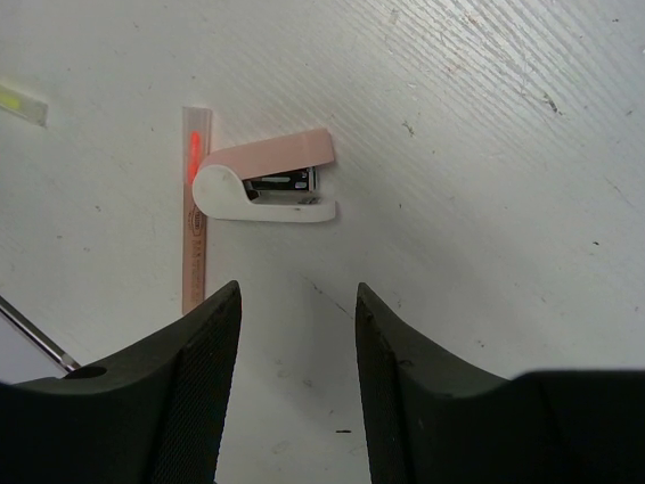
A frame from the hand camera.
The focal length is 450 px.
How far back from the lens is the pink stick seen at (194, 226)?
234 mm
How far back from the lens is the point at (123, 82)?
229 mm
How far back from the lens is the point at (449, 65)?
197 mm
How far back from the lens is the point at (174, 470)?
79 mm
How far back from the lens is the point at (489, 63)?
193 mm
How far back from the lens is the point at (170, 444)?
76 mm
How far is the pink stick seen at (194, 226) from the point at (489, 63)?
161 mm
Not the pixel distance, the real one: how far is the point at (449, 65) from the point at (170, 444)?
185 mm
